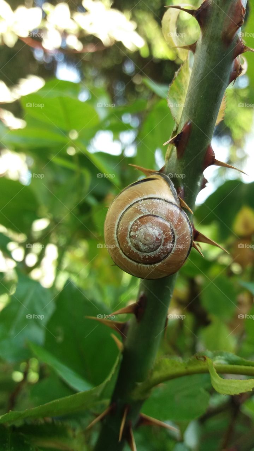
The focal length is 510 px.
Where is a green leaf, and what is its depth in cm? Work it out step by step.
Position in the image: (80, 335)
Endpoints: (65, 285), (97, 383)
Span in the image = sqrt((97 - 65)^2 + (383 - 285)^2) = 103 px
Real span: about 2.9 cm
Distance from the camera = focal length * real span / span in the image = 510 * 2.9 / 103 = 14.4 cm
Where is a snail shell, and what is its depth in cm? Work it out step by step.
Position in the image: (148, 228)
Endpoints: (147, 177), (150, 278)
Span in the image = sqrt((150 - 147)^2 + (278 - 177)^2) = 101 px
Real span: about 2.1 cm
Distance from the camera = focal length * real span / span in the image = 510 * 2.1 / 101 = 10.6 cm
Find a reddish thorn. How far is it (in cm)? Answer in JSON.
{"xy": [181, 139], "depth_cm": 10.0}
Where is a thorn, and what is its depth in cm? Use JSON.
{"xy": [215, 162], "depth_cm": 10.2}
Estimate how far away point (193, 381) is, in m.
0.128
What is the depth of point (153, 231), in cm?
10.8
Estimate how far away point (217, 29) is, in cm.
9.8
